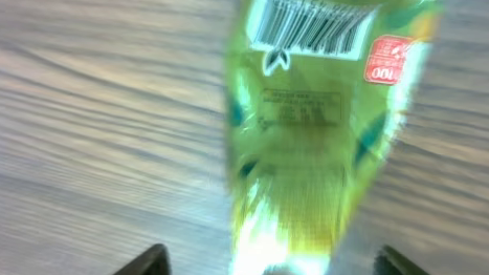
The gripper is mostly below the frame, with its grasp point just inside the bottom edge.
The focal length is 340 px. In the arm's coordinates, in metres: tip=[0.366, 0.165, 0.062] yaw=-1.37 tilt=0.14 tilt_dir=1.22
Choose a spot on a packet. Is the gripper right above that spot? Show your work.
Packet: at (328, 51)
Going straight down, the gripper lands at: (275, 233)
Gap right in the image ≈ 0.014 m
Gap up in the image ≈ 0.055 m
Image right, in the arm's axes = (cos(yaw), sin(yaw)) = (cos(-1.37), sin(-1.37)) = (0.199, -0.980)
Image up, in the arm's axes = (-sin(yaw), cos(yaw)) = (0.980, 0.199)
Move = gap right · image right + gap up · image up = 0.014 · (0.199, -0.980) + 0.055 · (0.980, 0.199) = (0.057, -0.003) m
Target = tip + move = (0.366, 0.165) + (0.057, -0.003) = (0.423, 0.162) m
Length of the move = √(0.057² + (-0.003)²) = 0.057 m
Lined up (within 0.02 m)? 0.057 ≥ 0.02, so no
